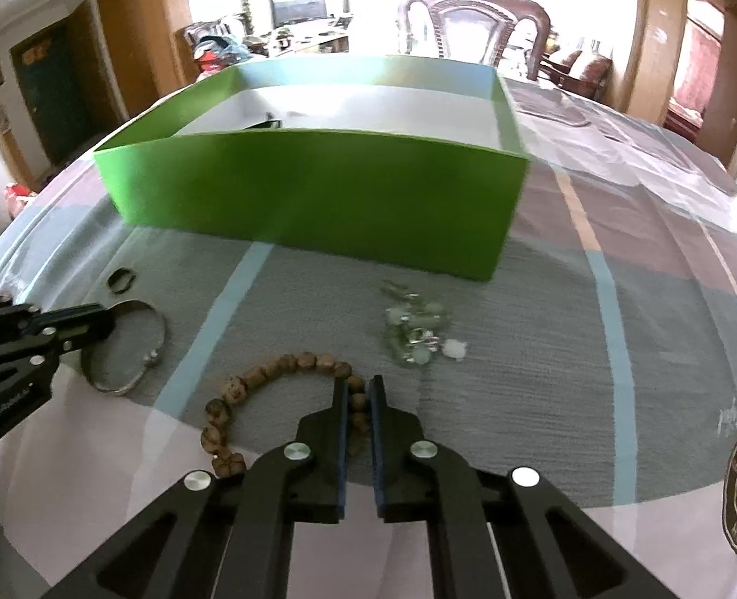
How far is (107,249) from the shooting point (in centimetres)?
19.8

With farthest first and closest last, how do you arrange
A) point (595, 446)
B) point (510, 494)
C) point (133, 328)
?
point (133, 328), point (595, 446), point (510, 494)

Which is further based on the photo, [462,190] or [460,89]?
[460,89]

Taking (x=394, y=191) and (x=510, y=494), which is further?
(x=394, y=191)

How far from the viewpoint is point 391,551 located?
0.092 metres

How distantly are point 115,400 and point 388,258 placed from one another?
164 millimetres

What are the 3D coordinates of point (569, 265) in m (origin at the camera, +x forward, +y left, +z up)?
(0.174, -0.123, 0.021)

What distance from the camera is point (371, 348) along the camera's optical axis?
145 mm

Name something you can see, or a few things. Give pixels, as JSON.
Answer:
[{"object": "brown bead bracelet", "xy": [269, 377]}]

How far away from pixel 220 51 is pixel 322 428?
325.2cm

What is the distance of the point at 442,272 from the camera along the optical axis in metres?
0.169

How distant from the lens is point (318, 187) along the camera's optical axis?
0.478 ft

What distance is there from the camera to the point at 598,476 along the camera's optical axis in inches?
3.94

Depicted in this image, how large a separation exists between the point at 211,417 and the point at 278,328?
0.053 meters

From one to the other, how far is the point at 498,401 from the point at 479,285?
0.063m

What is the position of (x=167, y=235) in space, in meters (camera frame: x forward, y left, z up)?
(0.202, 0.144, 0.046)

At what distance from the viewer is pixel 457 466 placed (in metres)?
0.070

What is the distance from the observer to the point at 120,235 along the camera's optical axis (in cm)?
20.7
